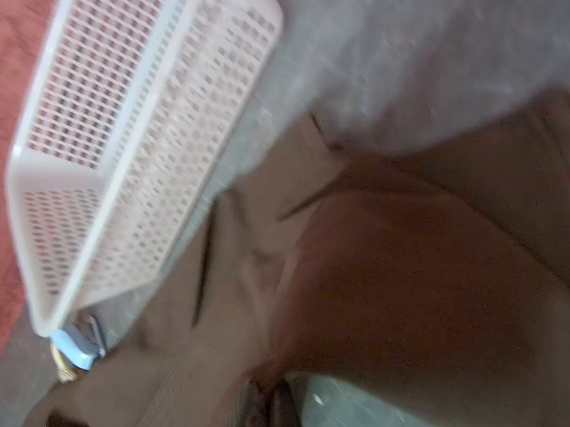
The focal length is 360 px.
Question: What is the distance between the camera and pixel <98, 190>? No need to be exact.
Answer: Looks like 46 centimeters.

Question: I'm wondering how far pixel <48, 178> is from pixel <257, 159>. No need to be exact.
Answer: Roughly 30 centimeters.

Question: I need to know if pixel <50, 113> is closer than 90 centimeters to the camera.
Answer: yes

